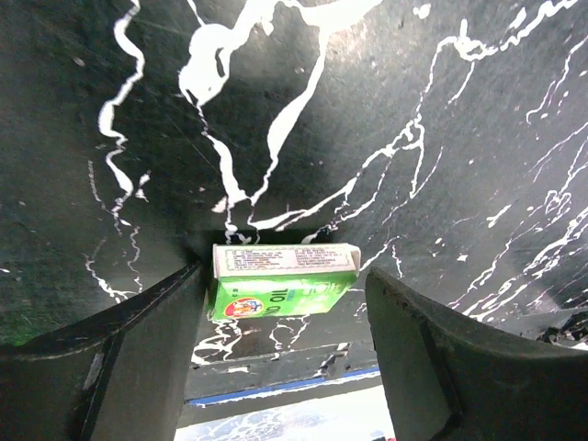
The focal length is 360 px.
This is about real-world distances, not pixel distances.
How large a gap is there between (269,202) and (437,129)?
0.064m

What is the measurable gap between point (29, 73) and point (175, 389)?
0.093 meters

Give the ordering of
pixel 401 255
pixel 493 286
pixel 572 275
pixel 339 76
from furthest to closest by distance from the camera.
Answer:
pixel 572 275 → pixel 493 286 → pixel 401 255 → pixel 339 76

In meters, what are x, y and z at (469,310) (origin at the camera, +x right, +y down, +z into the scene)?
(0.142, 0.069, 0.279)

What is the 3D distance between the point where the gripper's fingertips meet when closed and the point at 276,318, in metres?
0.062

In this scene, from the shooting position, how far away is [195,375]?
0.236 meters

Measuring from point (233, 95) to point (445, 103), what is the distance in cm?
6.9

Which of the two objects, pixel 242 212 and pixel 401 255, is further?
pixel 401 255

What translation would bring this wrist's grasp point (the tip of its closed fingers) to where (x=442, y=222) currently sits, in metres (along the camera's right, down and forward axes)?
(0.076, -0.019, 0.022)

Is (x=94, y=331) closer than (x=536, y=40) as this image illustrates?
Yes

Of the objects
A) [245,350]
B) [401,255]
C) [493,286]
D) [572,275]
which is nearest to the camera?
[401,255]

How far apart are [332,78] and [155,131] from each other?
51 millimetres

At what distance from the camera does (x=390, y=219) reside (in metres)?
0.158

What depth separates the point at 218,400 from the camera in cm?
28.0

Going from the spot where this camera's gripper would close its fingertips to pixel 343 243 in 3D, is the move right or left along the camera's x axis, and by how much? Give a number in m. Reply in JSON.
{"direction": "right", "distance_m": 0.025}

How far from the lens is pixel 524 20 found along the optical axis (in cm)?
10.2

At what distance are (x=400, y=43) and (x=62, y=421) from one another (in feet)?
0.373

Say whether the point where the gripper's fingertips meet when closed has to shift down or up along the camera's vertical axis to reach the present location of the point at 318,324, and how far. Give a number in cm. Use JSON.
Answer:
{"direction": "down", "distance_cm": 4.4}

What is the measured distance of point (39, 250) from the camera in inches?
4.67

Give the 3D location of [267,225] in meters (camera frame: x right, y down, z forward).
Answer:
(-0.008, 0.001, 0.140)

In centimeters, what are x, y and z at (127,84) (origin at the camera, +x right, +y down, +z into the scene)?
(-3.9, -3.4, 8.7)

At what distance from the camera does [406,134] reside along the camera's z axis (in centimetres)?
12.3

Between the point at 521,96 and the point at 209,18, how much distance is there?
0.353ft

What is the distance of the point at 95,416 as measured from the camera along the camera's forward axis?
68 millimetres

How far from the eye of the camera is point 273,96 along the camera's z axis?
0.326ft

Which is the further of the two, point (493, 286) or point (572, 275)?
point (572, 275)

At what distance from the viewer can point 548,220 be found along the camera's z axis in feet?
0.656
